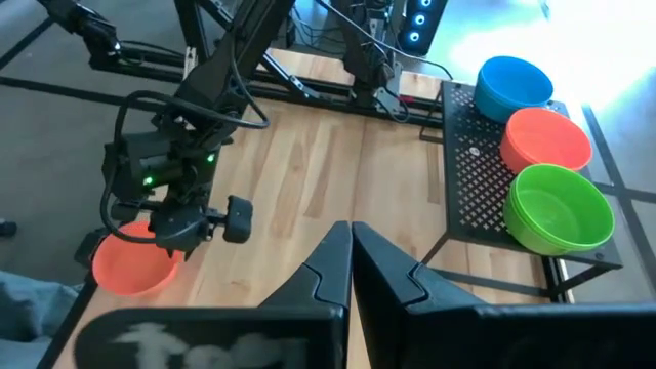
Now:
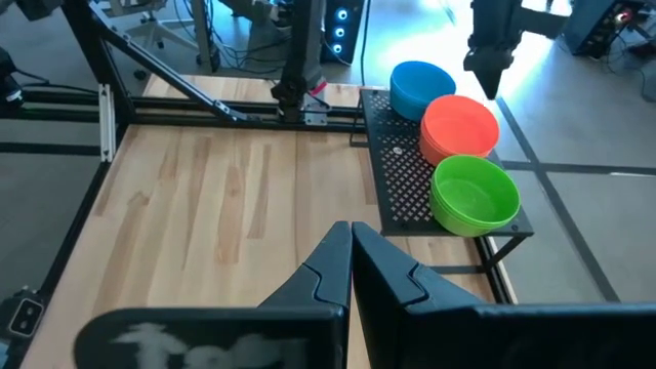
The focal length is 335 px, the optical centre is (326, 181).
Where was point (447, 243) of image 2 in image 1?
[511, 258]
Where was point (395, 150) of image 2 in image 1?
[471, 150]
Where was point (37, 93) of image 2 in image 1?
[130, 50]
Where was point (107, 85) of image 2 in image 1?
[193, 49]
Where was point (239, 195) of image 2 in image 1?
[301, 171]
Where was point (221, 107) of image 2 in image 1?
[296, 82]
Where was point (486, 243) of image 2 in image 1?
[556, 266]
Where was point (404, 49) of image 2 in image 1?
[488, 43]
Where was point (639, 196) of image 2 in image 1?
out of view
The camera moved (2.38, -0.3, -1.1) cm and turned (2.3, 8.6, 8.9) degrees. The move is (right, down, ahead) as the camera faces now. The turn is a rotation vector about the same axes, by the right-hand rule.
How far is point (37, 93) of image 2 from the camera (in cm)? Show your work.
Match in image 1: (130, 50)
Lens distortion: small
Corrected for the turn = (130, 50) rotated by (-2.3, -8.6, -8.9) degrees = (39, 90)
Shift in y = 90 − 93 = -3 px, too small to triangulate
Depth ≈ 74.4 cm
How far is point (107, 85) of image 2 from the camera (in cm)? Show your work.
Match in image 1: (193, 49)
Lens distortion: small
Corrected for the turn = (193, 49) rotated by (-2.3, -8.6, -8.9) degrees = (113, 82)
Shift in x = 113 − 107 = 6 px, too small to triangulate
Depth ≈ 65.4 cm
